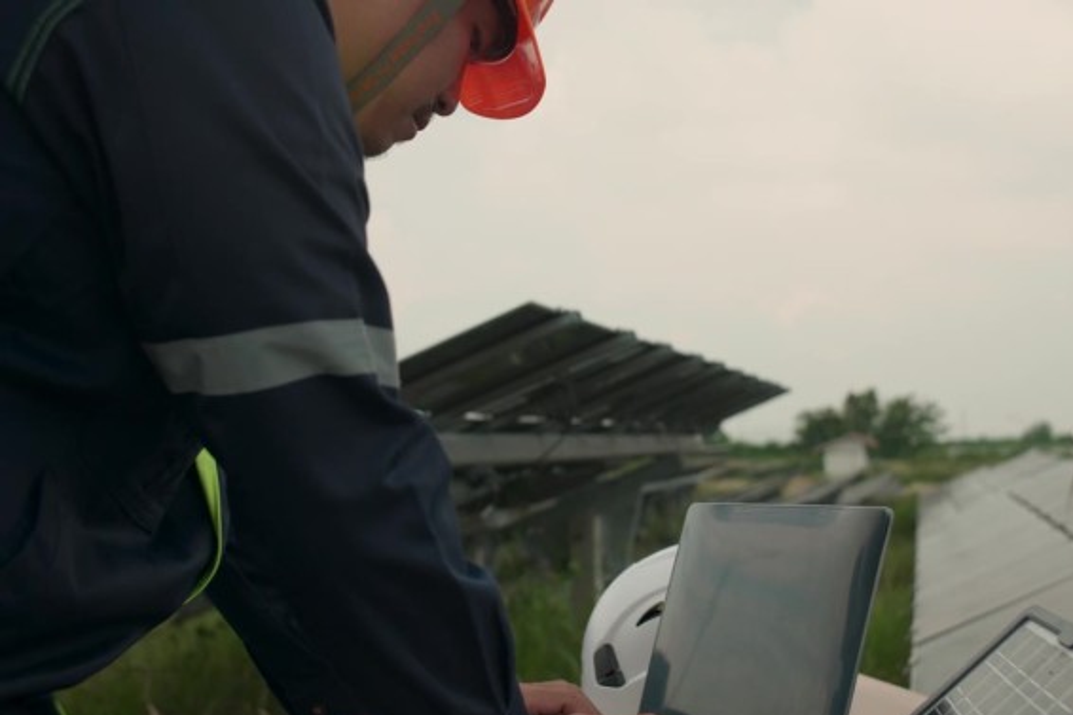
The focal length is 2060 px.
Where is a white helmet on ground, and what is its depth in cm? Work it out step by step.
Pixel: (624, 634)
Edges: (600, 710), (654, 552)
Size in the image = sqrt((654 - 600)^2 + (710 - 552)^2) = 167 px
Real size: about 15.1 cm
Depth = focal length * real size / size in the image = 2060 * 15.1 / 167 = 186.3 cm
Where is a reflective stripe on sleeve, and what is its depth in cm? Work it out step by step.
Pixel: (275, 357)
Edges: (156, 366), (395, 348)
Size in the image = sqrt((395 - 156)^2 + (366 - 348)^2) = 240 px
Real size: about 17.0 cm
Depth = focal length * real size / size in the image = 2060 * 17.0 / 240 = 145.9 cm
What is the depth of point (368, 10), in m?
1.57
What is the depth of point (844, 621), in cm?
157.0
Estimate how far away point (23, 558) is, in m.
1.47
